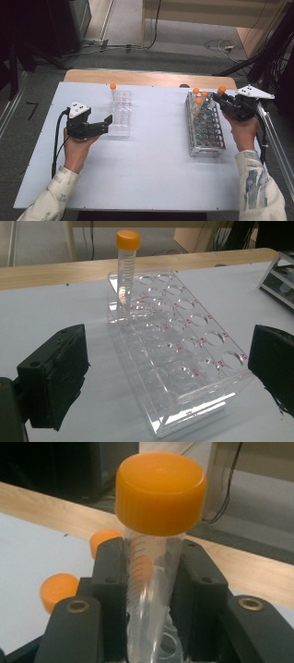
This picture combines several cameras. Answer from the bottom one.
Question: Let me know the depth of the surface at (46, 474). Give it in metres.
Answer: About 1.574m.

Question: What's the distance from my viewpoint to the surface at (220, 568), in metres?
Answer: About 0.379m.

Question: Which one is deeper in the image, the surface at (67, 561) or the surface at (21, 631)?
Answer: The surface at (67, 561).

